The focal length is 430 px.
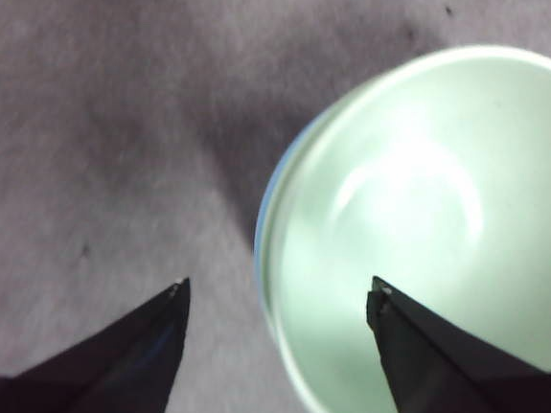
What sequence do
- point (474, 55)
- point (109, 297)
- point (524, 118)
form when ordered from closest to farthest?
point (474, 55)
point (524, 118)
point (109, 297)

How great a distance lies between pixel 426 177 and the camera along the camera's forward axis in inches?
8.71

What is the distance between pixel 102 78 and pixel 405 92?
139mm

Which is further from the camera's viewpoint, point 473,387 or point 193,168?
point 193,168

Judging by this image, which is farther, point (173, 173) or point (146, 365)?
point (173, 173)

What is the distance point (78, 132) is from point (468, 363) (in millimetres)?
189

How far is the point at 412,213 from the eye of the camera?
0.728 feet

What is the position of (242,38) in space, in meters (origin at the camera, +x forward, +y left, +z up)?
(0.216, 0.016, 0.083)

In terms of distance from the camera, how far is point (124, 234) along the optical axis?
0.208 meters

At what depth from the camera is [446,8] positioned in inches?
9.00

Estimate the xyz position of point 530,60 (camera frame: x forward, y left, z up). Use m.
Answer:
(0.166, -0.098, 0.056)

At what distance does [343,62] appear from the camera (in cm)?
22.2

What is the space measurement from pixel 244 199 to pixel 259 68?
0.217ft

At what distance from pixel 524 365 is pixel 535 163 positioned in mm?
144

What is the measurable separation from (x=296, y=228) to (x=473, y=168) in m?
0.094

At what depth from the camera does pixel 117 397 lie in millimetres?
88

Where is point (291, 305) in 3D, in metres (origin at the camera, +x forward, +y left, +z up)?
(0.176, -0.007, -0.040)

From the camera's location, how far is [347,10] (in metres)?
0.222

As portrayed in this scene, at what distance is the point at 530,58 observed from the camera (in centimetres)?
16.6

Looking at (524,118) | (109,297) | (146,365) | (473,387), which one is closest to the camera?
(473,387)

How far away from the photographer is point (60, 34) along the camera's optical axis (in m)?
0.205

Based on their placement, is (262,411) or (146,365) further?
(262,411)
